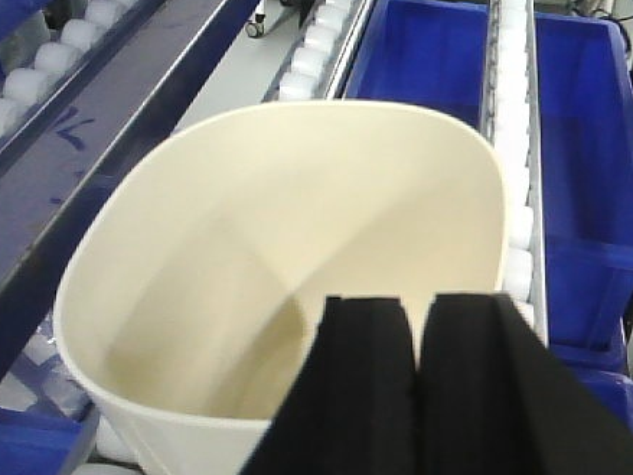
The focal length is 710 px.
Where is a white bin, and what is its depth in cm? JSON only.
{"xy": [289, 247], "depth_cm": 29.5}
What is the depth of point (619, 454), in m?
0.075
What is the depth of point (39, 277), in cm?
31.1
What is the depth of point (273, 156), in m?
0.282
